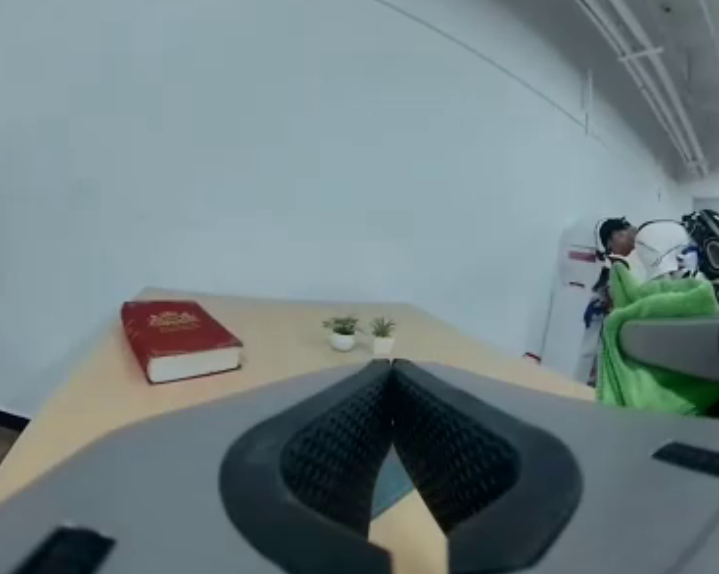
Prompt: Could you tell me how far apart the point at [281, 234] and the point at [551, 47] really are, in cm? Roughly is fine.
Response: 244 centimeters

Prompt: Compute the depth of the point at [616, 175] in camera coordinates. [cm] Roughly is fine.
Response: 214 centimeters

Prompt: I'm trying to tell which is farther from the camera, the point at [655, 320] or the point at [281, 234].
Response: the point at [281, 234]

Prompt: Determine whether the point at [341, 32] or the point at [551, 47] is closer to the camera.
Response: the point at [341, 32]

Prompt: what is distance of the point at [234, 49] to the camera
[cm] Roughly is fine.
Response: 88 centimeters

Prompt: Let me know the depth of the point at [394, 206]. [cm] Roughly is fine.
Response: 128 centimeters

